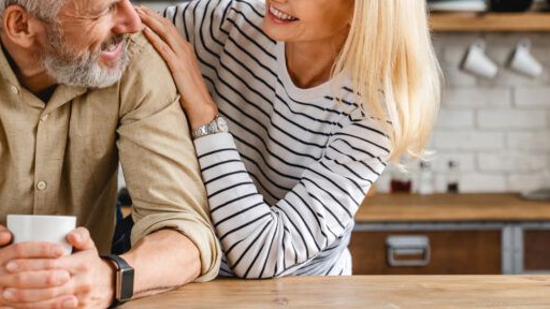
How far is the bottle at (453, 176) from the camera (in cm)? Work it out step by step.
Opposite edges: (452, 160), (452, 193)
Actual size ≈ 14.0 cm
Apparent size = 193 − 160 = 33 px
Focal length ≈ 950 px
Distance from the camera = focal length × actual size / apparent size = 950 × 14.0 / 33 = 403.0 cm
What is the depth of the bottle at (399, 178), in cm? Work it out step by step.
Opposite edges: (401, 164), (401, 193)
Actual size ≈ 12.0 cm
Apparent size = 193 − 164 = 29 px
Distance from the camera = focal length × actual size / apparent size = 950 × 12.0 / 29 = 393.1 cm
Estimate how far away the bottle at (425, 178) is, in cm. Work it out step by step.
Opposite edges: (424, 161), (424, 194)
Actual size ≈ 13.6 cm
Apparent size = 194 − 161 = 33 px
Distance from the camera = focal length × actual size / apparent size = 950 × 13.6 / 33 = 391.5 cm
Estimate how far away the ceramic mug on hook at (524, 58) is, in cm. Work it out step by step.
Opposite edges: (509, 56), (543, 72)
Actual size ≈ 15.9 cm
Apparent size = √((543 − 509)² + (72 − 56)²) = 38 px
Distance from the camera = focal length × actual size / apparent size = 950 × 15.9 / 38 = 397.5 cm
